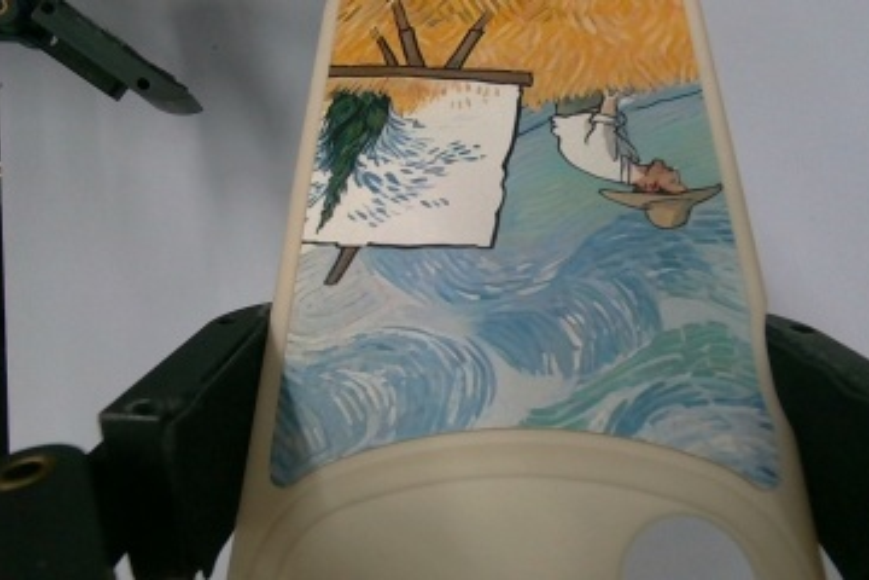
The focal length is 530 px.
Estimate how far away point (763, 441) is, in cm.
7.2
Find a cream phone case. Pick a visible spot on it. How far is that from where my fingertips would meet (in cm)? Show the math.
Where the fingertips would meet: at (492, 320), depth ~ 11.2 cm
Cream phone case: at (520, 404), depth ~ 7.4 cm
Ahead = object depth - fingertip depth = 7.4 - 11.2 = -3.8 cm
Right of the fingertips ~ 0.1 cm
Down from the fingertips ~ 1.0 cm
Distance = sqrt(ahead**2 + right**2 + down**2) = sqrt((-3.8)**2 + 0.1**2 + 1.0**2) = 3.9 cm
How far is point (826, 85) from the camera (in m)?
0.222
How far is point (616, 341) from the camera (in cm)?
7.6
